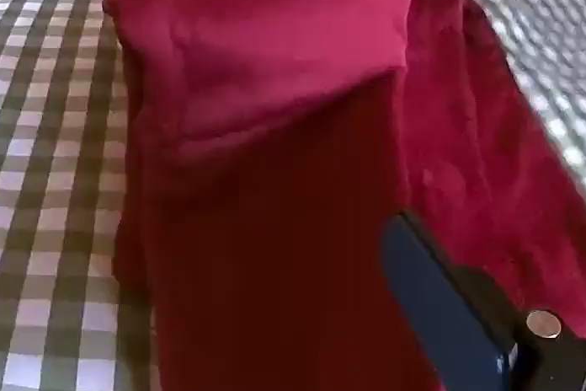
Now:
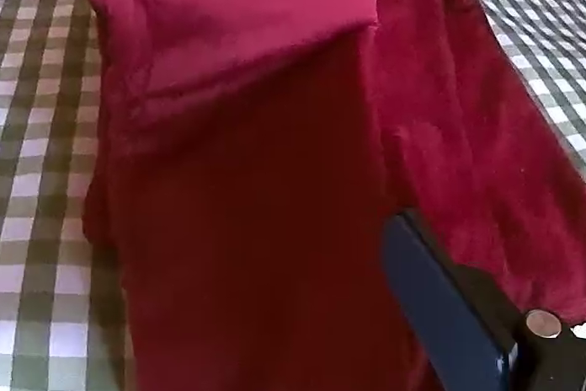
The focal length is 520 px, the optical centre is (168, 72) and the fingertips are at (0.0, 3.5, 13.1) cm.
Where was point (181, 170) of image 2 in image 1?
[213, 213]
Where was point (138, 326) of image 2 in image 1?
[167, 365]
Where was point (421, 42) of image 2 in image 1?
[443, 83]
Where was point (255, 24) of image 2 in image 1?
[288, 70]
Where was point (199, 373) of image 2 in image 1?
out of view
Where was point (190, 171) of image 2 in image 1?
[223, 214]
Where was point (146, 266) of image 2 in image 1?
[177, 307]
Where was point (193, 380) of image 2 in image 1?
out of view
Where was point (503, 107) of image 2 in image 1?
[523, 149]
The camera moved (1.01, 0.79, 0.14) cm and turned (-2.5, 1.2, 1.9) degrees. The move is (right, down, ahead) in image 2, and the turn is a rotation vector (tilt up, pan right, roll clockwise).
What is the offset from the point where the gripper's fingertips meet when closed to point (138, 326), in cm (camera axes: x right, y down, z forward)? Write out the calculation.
Match in image 1: (167, 365)
Lens distortion: too large to triangulate
Estimated depth: about 17.6 cm
Right of the camera: about -1.1 cm
Down from the camera: about 9.4 cm
Offset = (right, down, depth) - fingertips = (-1.1, 9.4, 17.6) - (0.0, 3.5, 13.1) = (-1.1, 5.9, 4.5) cm
Is that point where the fingertips would close? no
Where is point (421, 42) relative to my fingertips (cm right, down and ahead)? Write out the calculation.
Match in image 1: (443, 83)
Lens distortion: too large to triangulate
Estimated depth: about 30.4 cm
Right of the camera: about 16.1 cm
Down from the camera: about -1.9 cm
Offset = (right, down, depth) - fingertips = (16.1, -1.9, 30.4) - (0.0, 3.5, 13.1) = (16.1, -5.4, 17.3) cm
Is that point where the fingertips would close? no
